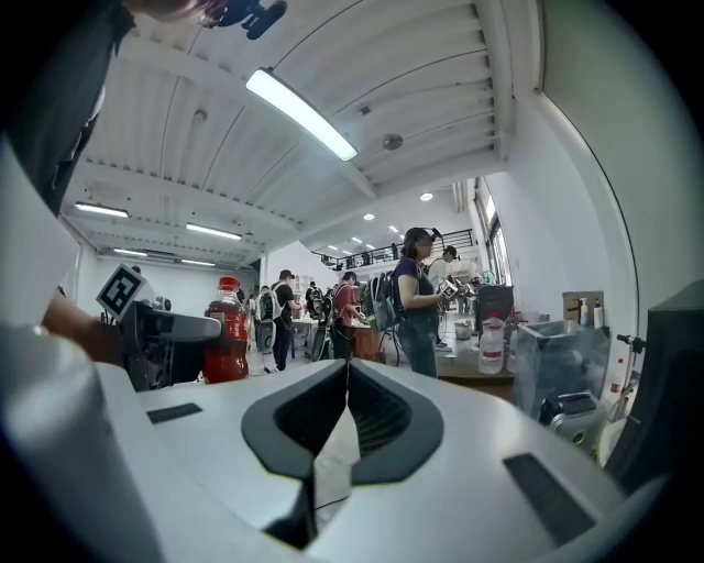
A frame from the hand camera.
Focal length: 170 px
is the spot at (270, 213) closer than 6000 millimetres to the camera Yep.
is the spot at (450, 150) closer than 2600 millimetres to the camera Yep.
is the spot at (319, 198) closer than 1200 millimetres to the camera Nope.
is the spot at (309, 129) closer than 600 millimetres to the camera Nope.
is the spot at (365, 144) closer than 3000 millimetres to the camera Yep.
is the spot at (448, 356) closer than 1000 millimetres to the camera Nope.
